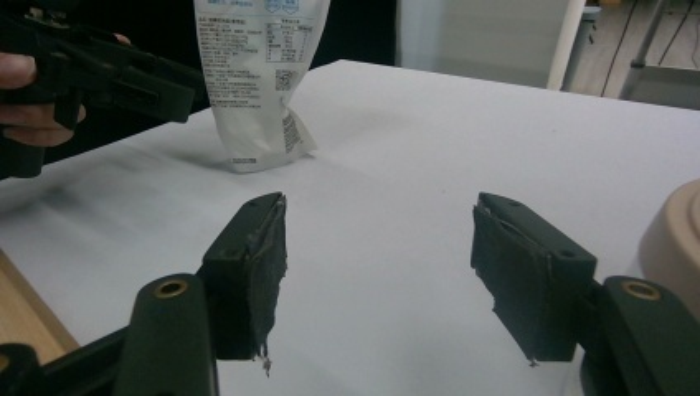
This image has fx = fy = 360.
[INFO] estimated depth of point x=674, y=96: 52.5 inches.
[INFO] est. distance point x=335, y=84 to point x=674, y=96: 59.8 inches.
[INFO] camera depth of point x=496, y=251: 3.4 inches.
